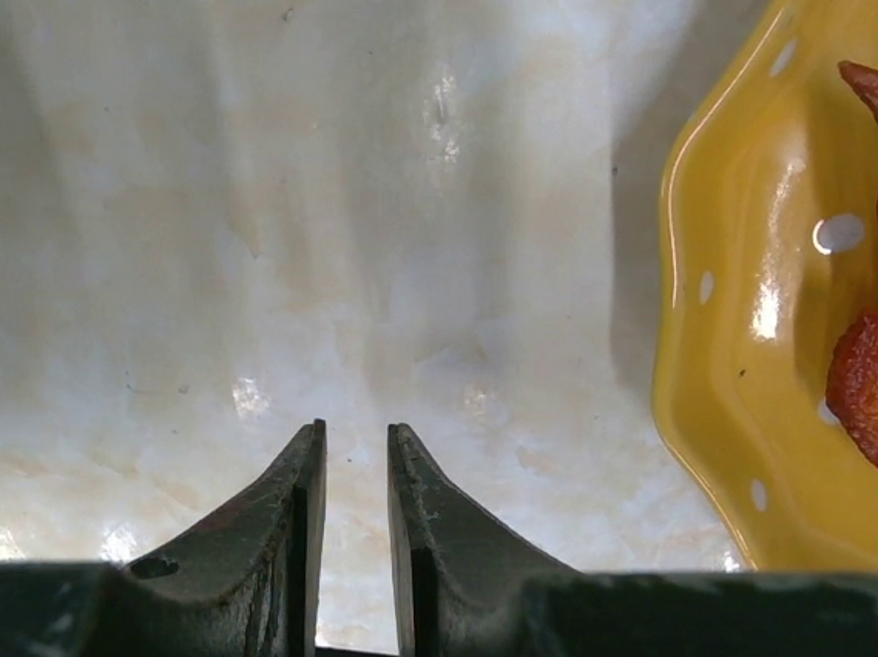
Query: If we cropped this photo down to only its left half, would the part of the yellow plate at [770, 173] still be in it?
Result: no
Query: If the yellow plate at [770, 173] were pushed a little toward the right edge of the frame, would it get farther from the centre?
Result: yes
